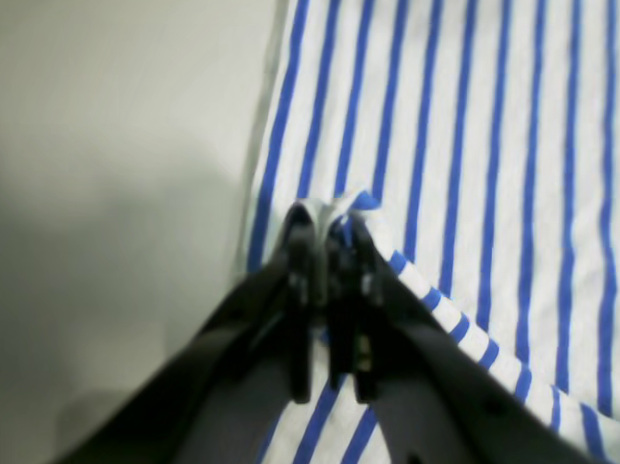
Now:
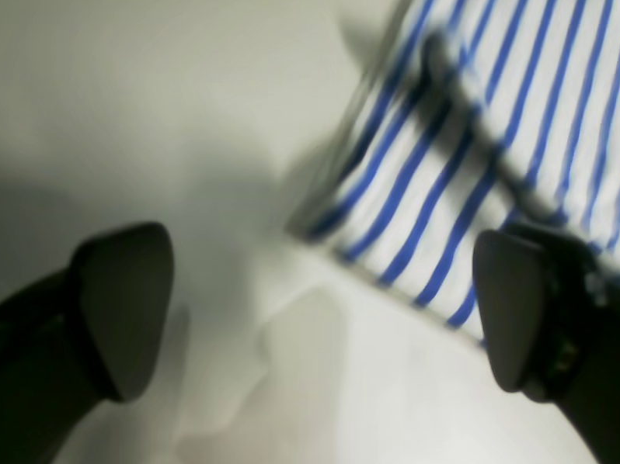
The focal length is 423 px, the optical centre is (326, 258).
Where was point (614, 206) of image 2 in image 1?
[566, 309]
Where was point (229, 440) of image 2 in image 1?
out of view
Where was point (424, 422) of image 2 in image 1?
out of view
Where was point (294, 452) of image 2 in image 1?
out of view
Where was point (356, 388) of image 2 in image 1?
out of view
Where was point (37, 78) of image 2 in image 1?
out of view
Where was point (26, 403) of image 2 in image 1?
on the gripper
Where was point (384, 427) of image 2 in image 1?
out of view
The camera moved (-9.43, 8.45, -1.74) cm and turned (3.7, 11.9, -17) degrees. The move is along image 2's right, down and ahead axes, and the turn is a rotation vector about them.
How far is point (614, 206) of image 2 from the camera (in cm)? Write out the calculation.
Same point in image 1: (566, 309)
Lens distortion: small
Corrected for the turn = (566, 309) rotated by (-3.7, -11.9, 17) degrees = (438, 382)
Disparity in x = 438 - 614 = -176 px
Pixels from centre = 438 - 326 = 112 px
Depth = (focal length * move right - pixels from centre * move ahead) / disparity = (423 * (-9.43) - 112 * (-1.74)) / (-176) = (-3988.89 - (-194.88)) / (-176) = -3794.01 / (-176) = 21.6 cm
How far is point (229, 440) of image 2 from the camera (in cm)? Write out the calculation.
Same point in image 1: out of view, so can't triangulate
Estimated depth ~ 14.4 cm
